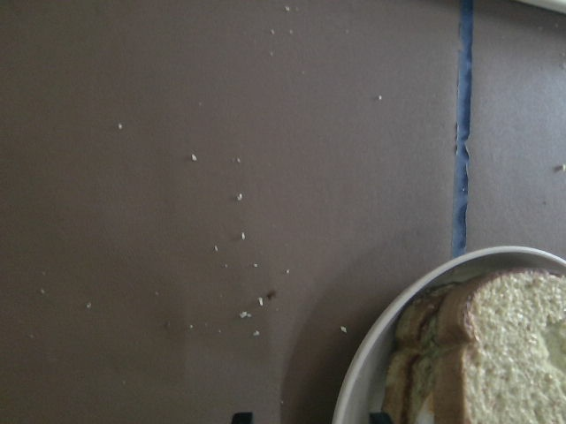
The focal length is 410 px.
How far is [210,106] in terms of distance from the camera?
195 millimetres

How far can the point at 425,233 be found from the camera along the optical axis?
0.230 metres

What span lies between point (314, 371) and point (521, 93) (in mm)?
210

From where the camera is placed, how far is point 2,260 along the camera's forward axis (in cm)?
16.7

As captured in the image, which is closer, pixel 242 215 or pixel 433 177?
pixel 242 215

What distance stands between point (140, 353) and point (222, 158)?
3.78 inches

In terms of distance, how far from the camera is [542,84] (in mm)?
261

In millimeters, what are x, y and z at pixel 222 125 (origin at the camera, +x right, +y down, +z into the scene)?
(-29, -42, 197)

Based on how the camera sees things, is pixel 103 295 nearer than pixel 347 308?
Yes

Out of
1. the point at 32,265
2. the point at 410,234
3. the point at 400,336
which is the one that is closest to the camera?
the point at 32,265

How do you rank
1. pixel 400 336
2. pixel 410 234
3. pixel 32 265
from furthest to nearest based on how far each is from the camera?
pixel 410 234 > pixel 400 336 > pixel 32 265

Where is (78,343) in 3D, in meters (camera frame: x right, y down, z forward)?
(-0.087, 0.055, 0.175)

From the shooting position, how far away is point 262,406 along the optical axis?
198mm

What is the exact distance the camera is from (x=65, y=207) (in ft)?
0.573

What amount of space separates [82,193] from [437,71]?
0.199 metres

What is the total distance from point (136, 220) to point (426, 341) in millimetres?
145

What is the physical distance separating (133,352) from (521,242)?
8.94 inches

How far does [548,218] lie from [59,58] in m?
0.285

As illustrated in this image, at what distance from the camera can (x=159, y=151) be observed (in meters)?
0.187

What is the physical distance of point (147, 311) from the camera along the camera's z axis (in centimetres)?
18.4

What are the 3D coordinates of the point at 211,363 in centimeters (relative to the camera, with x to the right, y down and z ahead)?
(-3.3, 7.0, 19.2)

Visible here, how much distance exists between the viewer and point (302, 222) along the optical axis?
8.19 inches

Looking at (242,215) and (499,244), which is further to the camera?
(499,244)
